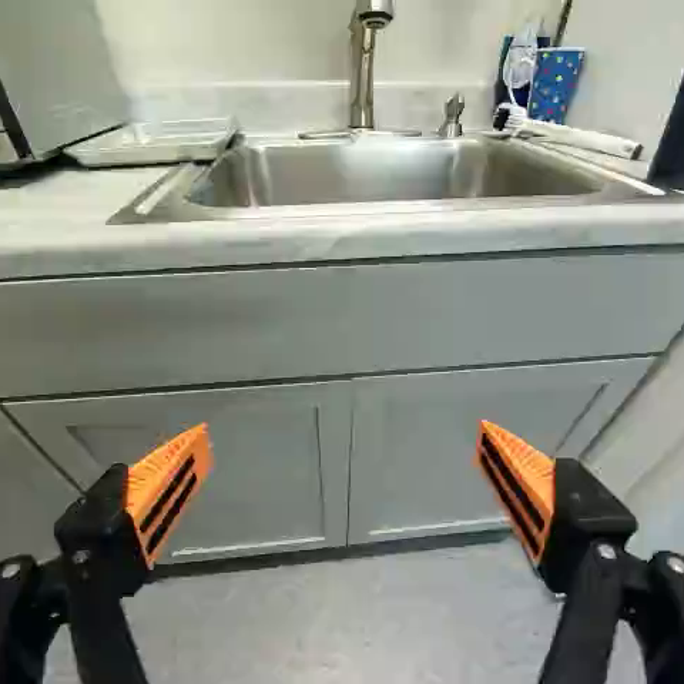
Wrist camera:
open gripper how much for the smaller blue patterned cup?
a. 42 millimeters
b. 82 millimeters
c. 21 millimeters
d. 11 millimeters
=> b.
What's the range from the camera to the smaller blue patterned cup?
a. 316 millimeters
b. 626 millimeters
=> b.
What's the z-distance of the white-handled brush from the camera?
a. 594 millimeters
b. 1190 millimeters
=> a.
